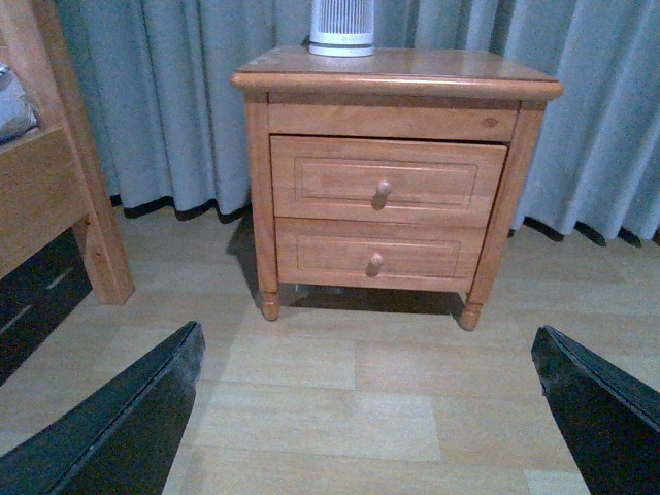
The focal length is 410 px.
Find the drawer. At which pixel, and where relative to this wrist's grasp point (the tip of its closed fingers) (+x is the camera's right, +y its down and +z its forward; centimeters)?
[388,180], offset (8.5, -13.8, 56.1)

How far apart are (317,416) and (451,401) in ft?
0.746

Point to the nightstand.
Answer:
[397,77]

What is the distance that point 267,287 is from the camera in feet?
2.569

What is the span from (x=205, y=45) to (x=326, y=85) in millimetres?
466

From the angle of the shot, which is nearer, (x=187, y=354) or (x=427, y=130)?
(x=187, y=354)

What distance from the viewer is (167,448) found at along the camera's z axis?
0.277 feet

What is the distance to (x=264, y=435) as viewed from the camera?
63.5cm

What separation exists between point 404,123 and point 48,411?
72.0 centimetres

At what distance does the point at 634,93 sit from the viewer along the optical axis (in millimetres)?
953

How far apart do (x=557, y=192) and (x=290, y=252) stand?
798 mm

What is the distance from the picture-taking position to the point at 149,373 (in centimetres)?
7.9

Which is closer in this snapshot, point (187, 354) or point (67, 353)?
point (187, 354)

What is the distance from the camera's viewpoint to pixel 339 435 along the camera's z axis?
2.092 ft

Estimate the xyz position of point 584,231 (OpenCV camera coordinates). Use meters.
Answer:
(0.779, -0.067, 1.250)

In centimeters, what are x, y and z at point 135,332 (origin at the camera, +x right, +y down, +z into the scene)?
(-39.0, 15.9, 82.3)

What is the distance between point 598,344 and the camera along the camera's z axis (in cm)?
81.2

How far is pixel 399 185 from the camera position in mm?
664

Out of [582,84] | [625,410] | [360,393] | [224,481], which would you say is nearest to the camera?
[625,410]
